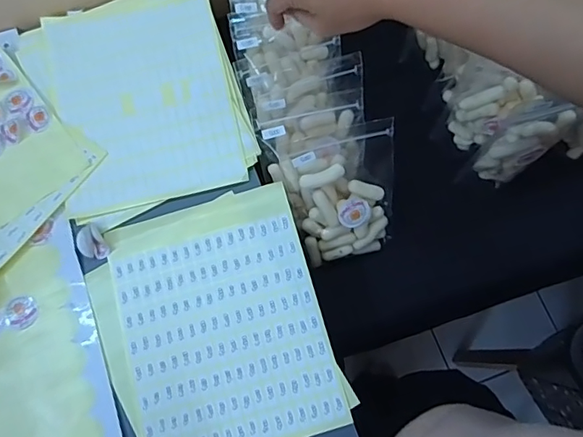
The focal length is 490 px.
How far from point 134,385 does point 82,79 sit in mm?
290

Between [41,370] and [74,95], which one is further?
[74,95]

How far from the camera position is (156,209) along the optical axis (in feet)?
1.435

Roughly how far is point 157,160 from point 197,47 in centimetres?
12.1

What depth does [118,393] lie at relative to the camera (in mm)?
394

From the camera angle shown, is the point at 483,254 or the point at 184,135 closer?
the point at 184,135

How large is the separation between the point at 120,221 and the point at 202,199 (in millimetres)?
74

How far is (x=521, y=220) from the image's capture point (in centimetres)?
51.9

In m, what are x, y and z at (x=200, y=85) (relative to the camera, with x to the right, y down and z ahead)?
(-0.086, -0.127, 0.466)

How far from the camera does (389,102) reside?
54.4 cm

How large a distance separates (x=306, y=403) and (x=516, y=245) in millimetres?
290

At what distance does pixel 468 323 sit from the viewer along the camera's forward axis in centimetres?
131.2

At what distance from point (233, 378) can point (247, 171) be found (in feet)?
0.582

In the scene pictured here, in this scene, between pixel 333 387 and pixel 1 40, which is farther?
pixel 1 40

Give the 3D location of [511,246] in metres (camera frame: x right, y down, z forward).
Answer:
(0.236, 0.030, 0.525)

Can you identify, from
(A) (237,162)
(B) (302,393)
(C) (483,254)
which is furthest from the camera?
(C) (483,254)

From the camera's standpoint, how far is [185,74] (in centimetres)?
47.1

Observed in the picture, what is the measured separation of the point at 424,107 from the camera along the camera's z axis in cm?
53.6

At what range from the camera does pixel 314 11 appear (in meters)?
0.359

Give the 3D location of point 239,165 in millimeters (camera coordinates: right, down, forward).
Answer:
(-47, -48, 442)

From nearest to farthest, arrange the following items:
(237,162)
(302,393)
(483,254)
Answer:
(302,393) → (237,162) → (483,254)

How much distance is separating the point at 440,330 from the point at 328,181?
3.209 ft

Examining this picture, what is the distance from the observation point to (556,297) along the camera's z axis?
129.4 centimetres
